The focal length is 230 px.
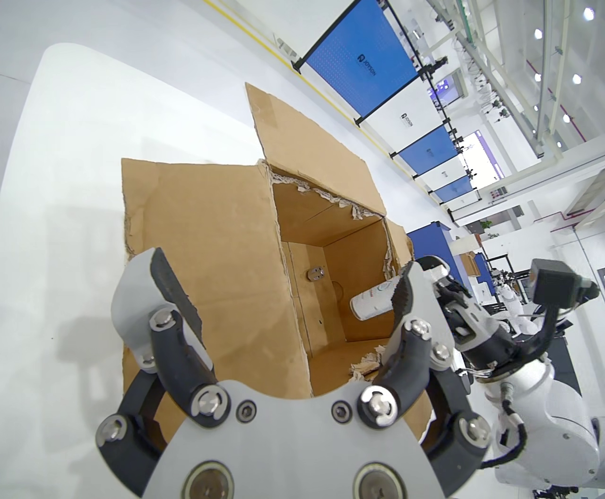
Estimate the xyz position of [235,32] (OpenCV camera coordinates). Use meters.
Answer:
(-0.559, -2.137, 2.027)

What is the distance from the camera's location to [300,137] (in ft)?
0.960

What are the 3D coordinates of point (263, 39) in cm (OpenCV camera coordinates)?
(-33.5, -236.5, 233.8)

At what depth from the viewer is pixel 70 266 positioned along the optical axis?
0.689 ft

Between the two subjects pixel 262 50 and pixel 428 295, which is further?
pixel 262 50

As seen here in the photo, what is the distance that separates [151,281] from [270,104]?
264mm

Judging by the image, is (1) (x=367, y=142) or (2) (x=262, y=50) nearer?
(2) (x=262, y=50)

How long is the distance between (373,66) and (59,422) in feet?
12.643

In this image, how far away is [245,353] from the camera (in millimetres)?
157

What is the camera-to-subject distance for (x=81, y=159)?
0.810ft

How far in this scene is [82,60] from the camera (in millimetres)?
278

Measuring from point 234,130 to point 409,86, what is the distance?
3827 mm

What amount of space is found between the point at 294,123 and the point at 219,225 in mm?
198

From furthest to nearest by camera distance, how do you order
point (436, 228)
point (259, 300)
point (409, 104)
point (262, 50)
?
1. point (409, 104)
2. point (262, 50)
3. point (436, 228)
4. point (259, 300)

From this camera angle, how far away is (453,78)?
469.1cm

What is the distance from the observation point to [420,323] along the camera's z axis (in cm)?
8.5

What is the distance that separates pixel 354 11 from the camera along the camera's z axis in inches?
85.77

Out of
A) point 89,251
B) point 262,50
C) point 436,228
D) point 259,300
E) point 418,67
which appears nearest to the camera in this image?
point 259,300

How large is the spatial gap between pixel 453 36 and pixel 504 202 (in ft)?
12.640

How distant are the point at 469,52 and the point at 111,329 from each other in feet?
24.496

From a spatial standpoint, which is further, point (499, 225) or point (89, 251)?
point (499, 225)

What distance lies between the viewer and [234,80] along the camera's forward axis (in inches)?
68.59

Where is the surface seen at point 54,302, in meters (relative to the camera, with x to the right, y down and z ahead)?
(-0.220, 0.042, 0.193)
